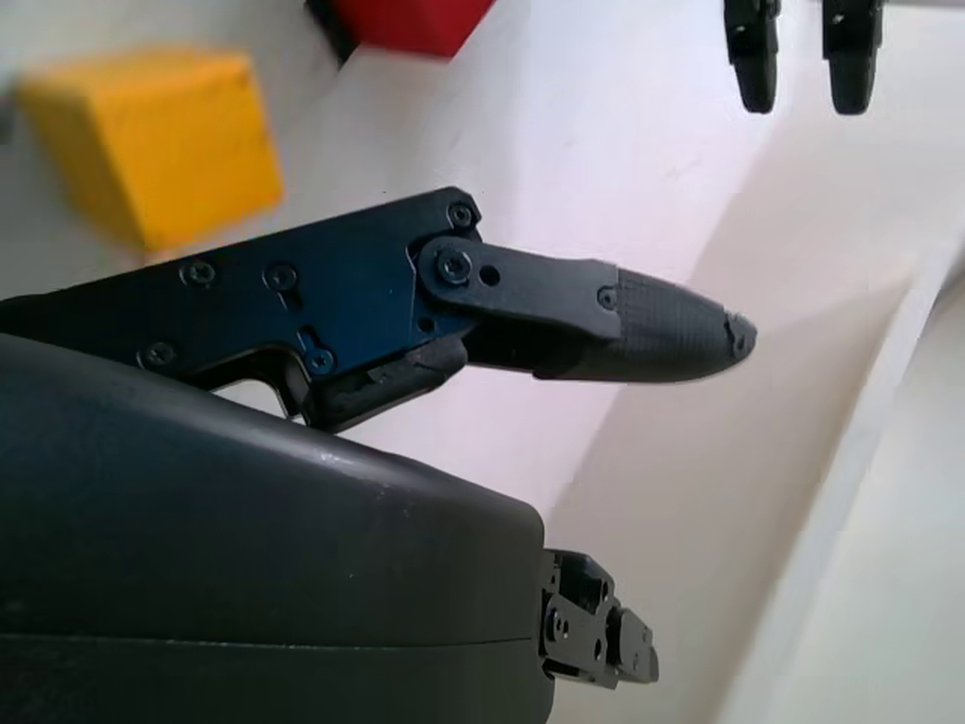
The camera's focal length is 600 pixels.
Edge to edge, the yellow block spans 65 millimeters.
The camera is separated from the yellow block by 161 millimeters.
